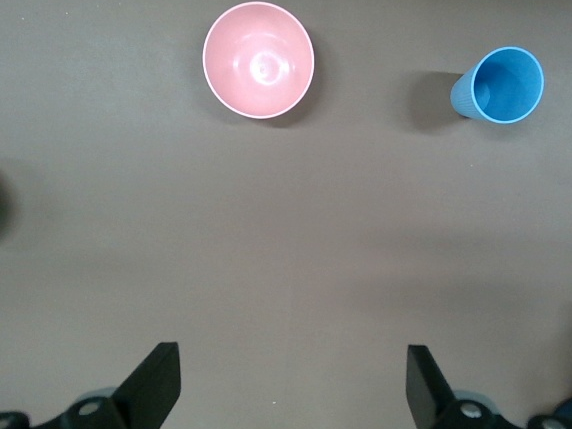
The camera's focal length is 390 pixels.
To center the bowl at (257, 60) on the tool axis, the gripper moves 71 millimeters to the left and 218 millimeters up.
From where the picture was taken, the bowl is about 506 millimeters away.
